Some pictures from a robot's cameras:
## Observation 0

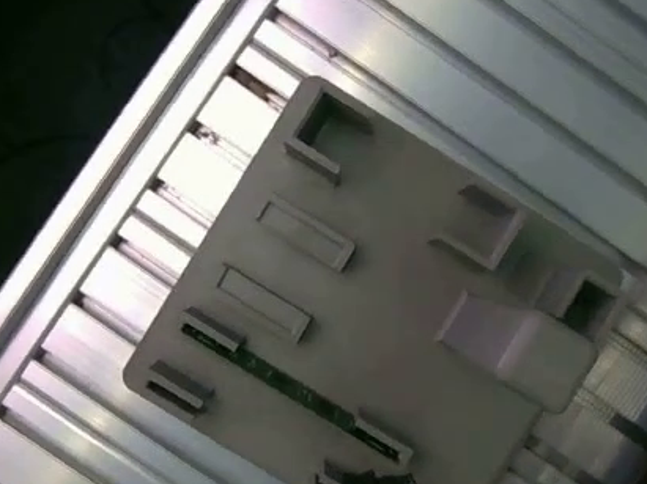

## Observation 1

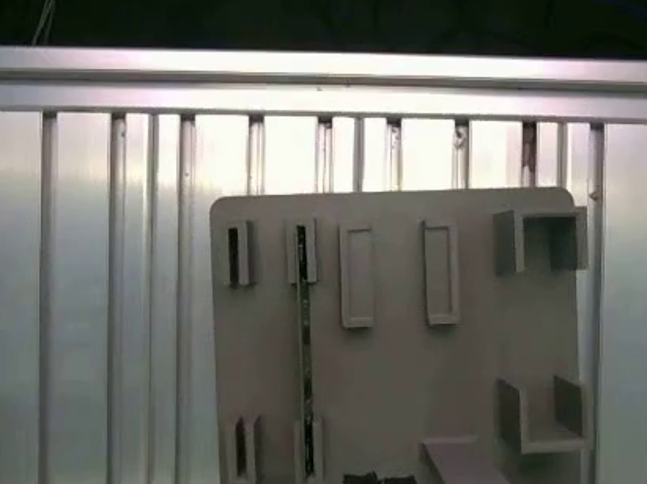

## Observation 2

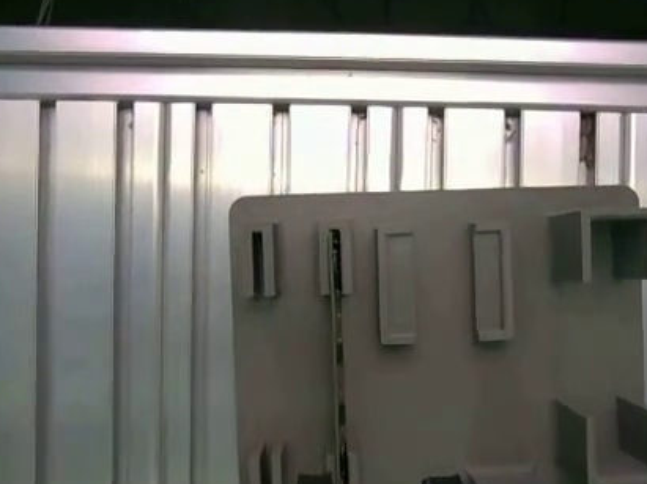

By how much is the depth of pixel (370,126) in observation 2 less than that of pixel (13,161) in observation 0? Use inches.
33.9 in
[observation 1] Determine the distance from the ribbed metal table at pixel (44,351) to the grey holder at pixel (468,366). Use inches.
9.6 in
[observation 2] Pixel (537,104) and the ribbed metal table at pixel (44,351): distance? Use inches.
11.2 in
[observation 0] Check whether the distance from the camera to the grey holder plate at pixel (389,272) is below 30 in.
Yes
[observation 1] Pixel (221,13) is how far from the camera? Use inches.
47.2 in
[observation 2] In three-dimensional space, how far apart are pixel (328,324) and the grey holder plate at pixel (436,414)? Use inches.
2.8 in
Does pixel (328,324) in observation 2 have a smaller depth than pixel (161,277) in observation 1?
Yes
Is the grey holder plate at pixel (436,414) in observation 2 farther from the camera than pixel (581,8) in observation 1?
No
